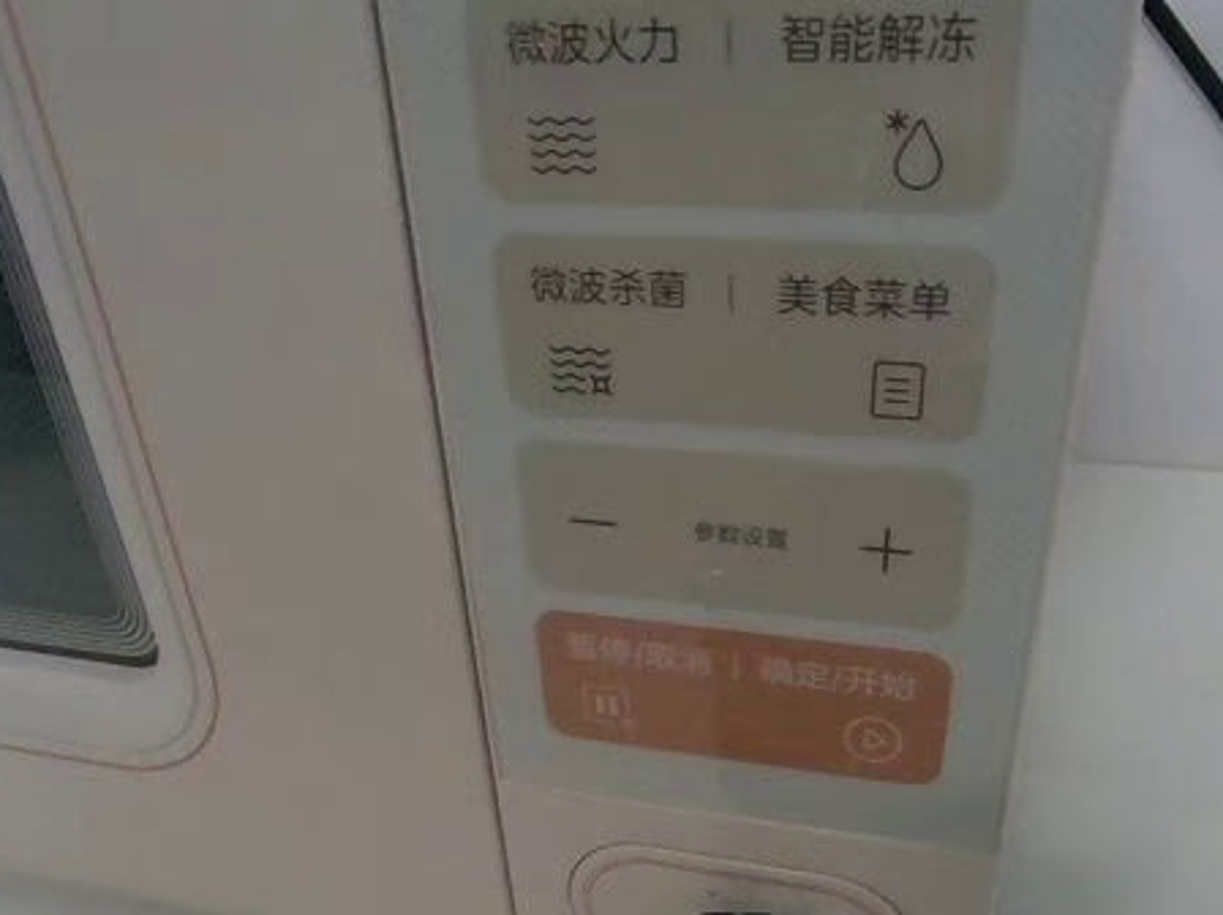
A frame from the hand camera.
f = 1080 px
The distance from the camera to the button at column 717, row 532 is 14.1 cm.
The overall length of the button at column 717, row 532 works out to 5.8 cm.
